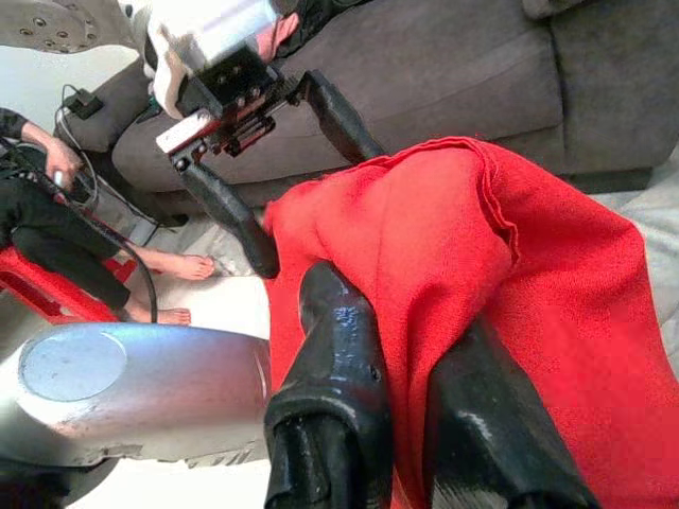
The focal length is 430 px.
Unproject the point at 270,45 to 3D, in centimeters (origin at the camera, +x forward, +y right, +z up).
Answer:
(18.4, -2.9, 8.9)

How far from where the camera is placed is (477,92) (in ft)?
2.417

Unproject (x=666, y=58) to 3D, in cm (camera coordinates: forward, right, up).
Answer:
(62.0, 48.2, 28.0)

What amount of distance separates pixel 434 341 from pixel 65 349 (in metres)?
0.259

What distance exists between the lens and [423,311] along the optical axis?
6.2 centimetres

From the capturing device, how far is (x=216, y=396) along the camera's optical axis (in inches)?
11.04

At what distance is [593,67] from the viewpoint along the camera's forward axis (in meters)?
0.664

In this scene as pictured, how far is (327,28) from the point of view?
968 millimetres

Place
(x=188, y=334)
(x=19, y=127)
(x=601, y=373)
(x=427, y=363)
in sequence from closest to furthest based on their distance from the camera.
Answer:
(x=427, y=363), (x=601, y=373), (x=188, y=334), (x=19, y=127)

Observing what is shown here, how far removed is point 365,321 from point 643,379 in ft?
0.272

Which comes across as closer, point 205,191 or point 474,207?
point 474,207

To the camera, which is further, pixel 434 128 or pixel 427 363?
pixel 434 128

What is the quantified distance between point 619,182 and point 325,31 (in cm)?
69.5

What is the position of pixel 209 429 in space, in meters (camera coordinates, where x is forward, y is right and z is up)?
(0.282, -0.085, -0.119)

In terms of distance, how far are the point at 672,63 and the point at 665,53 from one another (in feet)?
0.060

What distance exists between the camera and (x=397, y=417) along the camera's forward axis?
0.199ft

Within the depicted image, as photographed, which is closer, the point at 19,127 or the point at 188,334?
the point at 188,334

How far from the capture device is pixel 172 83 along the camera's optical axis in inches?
7.47

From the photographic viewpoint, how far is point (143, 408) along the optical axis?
0.833 feet

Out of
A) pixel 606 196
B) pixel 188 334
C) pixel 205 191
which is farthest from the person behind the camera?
pixel 606 196

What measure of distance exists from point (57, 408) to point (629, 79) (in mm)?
819

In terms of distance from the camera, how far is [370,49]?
85.0cm

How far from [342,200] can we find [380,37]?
864 mm
